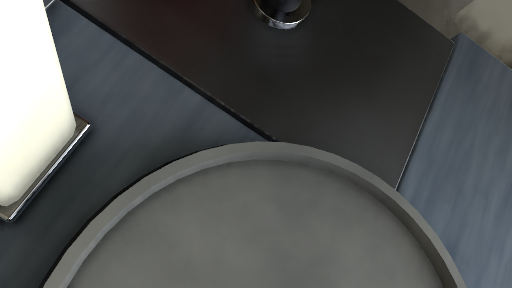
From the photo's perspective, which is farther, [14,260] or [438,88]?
[438,88]

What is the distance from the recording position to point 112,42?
38.9 centimetres

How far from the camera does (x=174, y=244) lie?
1.034 feet

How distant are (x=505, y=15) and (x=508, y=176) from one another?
0.752 ft

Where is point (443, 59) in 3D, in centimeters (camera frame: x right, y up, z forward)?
(23.6, 10.6, 51.8)

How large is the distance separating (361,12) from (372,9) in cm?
1.8

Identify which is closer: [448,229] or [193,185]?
[193,185]

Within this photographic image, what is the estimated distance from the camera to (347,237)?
0.362m

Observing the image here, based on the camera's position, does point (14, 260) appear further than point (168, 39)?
No

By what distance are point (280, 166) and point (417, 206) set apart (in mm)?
179

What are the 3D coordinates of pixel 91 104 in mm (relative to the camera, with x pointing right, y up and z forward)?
(-146, 35, 366)

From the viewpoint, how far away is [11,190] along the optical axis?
0.290m

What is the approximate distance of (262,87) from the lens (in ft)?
1.395

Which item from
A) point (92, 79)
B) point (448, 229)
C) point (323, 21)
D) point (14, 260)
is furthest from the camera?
point (323, 21)

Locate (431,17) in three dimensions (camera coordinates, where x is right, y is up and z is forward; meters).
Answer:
(0.294, 0.212, 0.690)

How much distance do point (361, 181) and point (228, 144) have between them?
4.92 inches

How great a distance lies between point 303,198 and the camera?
36.0cm

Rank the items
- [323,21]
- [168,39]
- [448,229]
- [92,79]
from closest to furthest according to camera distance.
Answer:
[92,79] < [168,39] < [448,229] < [323,21]

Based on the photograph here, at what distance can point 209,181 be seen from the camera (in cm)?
33.8

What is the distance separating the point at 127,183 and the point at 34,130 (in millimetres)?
108

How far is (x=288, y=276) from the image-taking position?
336 millimetres

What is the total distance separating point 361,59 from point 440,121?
4.73 inches

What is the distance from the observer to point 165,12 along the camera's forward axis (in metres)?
0.415
